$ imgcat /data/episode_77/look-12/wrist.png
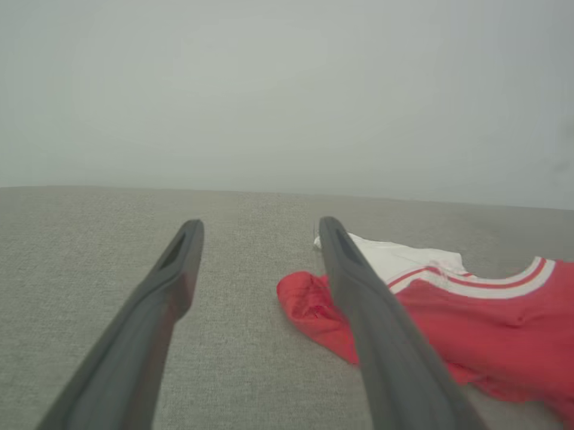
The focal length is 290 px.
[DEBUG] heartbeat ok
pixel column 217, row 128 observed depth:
53.6 centimeters.
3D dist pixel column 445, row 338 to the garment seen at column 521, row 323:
5.8 centimeters.
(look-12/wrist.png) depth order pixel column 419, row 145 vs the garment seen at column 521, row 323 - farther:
Pixel column 419, row 145.
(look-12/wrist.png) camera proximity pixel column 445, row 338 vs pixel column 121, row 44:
Pixel column 445, row 338.
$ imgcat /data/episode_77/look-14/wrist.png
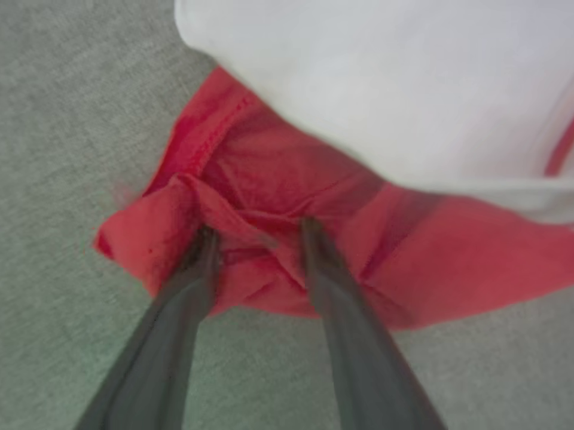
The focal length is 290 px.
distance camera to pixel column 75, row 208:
8.6 centimeters.
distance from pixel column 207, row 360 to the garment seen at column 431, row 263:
7.9 centimeters.
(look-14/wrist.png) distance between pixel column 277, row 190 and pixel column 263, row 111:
2.5 centimeters.
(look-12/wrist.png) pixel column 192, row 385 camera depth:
18.2 centimeters.
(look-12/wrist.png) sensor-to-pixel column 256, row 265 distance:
28.0 centimeters.
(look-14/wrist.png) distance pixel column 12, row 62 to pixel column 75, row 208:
4.8 centimeters.
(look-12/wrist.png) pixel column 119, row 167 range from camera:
55.1 centimeters.
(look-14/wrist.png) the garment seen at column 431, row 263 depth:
9.6 centimeters.
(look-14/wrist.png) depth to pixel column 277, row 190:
9.3 centimeters.
